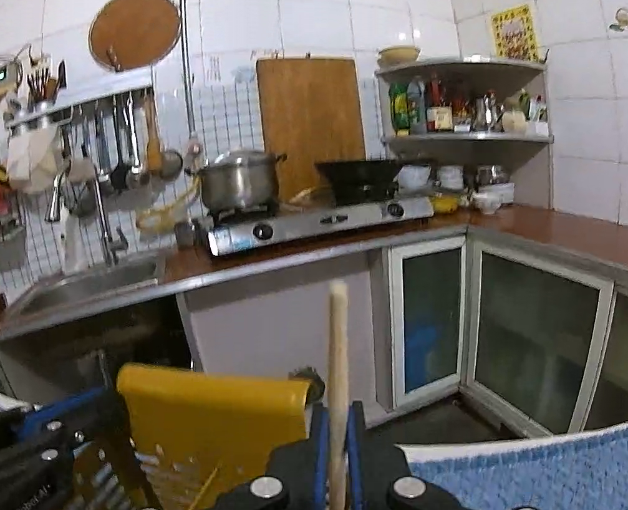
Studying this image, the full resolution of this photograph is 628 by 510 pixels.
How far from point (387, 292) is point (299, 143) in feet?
2.390

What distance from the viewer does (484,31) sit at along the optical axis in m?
1.525

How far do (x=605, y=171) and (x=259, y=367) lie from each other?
1.436m

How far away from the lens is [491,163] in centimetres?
167.2

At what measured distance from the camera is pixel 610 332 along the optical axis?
2.393 ft

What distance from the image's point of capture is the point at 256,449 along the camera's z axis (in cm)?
15.3

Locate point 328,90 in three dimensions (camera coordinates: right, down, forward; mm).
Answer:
(55, -698, 1514)

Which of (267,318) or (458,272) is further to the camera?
(458,272)

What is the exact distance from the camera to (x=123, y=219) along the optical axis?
4.293 feet

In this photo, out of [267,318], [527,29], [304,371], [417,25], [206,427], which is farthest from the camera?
[417,25]

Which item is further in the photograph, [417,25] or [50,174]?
[417,25]

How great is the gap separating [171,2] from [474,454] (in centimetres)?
165.9

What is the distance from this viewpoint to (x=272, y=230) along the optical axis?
103.6 cm

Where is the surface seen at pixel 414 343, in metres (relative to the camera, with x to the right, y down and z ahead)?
(0.336, 0.293, 1.229)

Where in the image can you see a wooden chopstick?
[336,351]

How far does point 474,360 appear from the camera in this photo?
126.6cm

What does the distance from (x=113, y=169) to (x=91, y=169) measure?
0.486ft

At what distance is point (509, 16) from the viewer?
136.1 centimetres
